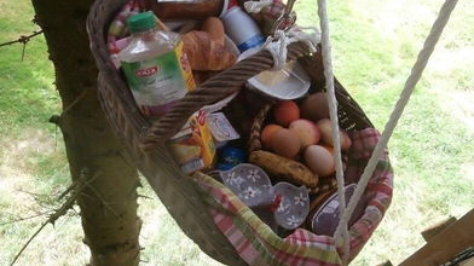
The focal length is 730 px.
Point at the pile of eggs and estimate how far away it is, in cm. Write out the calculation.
Position in the image: (304, 133)
Edges: (272, 110), (334, 161)
Apparent span = sqrt((334 - 272)^2 + (161 - 110)^2) = 80 px
True span: about 14.5 cm
Distance from the camera = focal length * true span / apparent span = 730 * 14.5 / 80 = 132.3 cm
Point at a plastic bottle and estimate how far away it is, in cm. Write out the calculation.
Position in the image: (155, 65)
Edges: (142, 12), (166, 111)
Apparent span = sqrt((166 - 142)^2 + (111 - 12)^2) = 102 px
True span: about 16.2 cm
Distance from the camera = focal length * true span / apparent span = 730 * 16.2 / 102 = 115.9 cm
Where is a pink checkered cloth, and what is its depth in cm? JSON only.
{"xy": [253, 241], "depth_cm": 108.3}
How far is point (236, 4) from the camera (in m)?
1.411
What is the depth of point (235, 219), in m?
1.092
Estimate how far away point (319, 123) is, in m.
1.370
